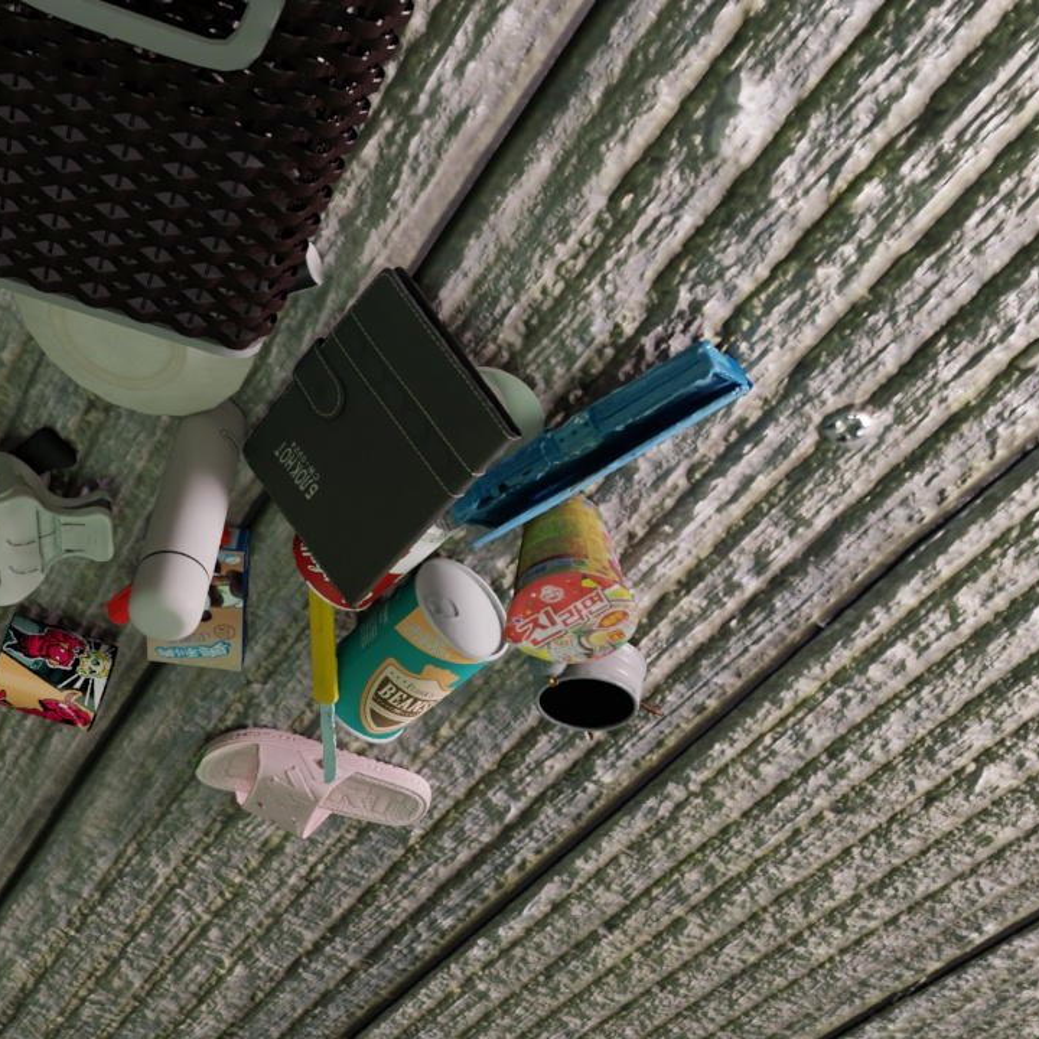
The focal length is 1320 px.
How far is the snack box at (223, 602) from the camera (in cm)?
115.8
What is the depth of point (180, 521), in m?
0.94
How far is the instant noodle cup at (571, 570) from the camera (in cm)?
105.6
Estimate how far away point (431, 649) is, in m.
1.09
